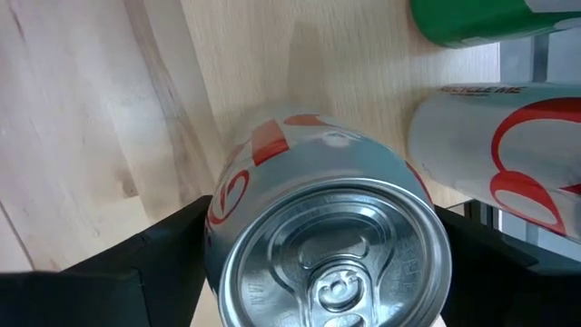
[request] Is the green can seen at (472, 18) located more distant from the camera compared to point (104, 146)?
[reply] Nope
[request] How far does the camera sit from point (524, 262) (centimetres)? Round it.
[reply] Roughly 6 centimetres
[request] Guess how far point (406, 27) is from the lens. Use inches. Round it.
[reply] Roughly 7 inches
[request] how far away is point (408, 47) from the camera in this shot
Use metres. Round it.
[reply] Roughly 0.19 metres
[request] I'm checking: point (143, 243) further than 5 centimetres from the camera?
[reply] Yep
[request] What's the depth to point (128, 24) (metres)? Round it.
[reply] Roughly 0.19 metres
